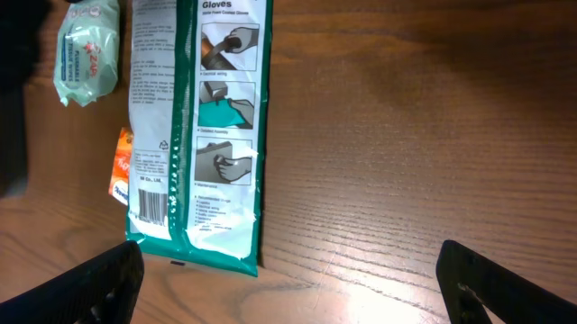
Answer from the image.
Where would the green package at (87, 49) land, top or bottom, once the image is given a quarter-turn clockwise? top
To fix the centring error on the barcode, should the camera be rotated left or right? left
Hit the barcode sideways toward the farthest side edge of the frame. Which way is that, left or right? right
